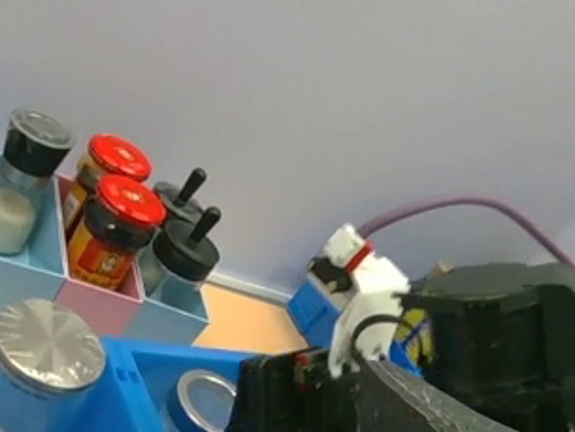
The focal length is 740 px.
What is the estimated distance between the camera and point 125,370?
1.594 feet

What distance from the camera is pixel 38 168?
2.114 ft

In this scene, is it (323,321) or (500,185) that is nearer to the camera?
(323,321)

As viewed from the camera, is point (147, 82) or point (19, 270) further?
point (147, 82)

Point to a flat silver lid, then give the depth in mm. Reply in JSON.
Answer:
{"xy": [46, 351], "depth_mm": 389}

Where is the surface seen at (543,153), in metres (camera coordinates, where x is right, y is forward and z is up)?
(0.312, 0.972, 0.073)

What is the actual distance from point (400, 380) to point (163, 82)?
25.44 inches

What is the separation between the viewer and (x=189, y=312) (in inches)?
27.34

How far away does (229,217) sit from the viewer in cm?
86.2

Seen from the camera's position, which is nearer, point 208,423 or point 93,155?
point 208,423

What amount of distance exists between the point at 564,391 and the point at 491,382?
0.098ft

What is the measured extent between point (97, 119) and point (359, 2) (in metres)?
0.284

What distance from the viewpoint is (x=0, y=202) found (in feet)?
2.172

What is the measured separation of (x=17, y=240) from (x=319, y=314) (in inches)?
14.75

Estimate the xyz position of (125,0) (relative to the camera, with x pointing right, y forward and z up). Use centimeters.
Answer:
(-15.0, 68.4, 19.6)

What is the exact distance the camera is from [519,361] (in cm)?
33.3

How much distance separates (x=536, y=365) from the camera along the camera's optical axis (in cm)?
33.3

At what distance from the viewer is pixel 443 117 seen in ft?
2.906
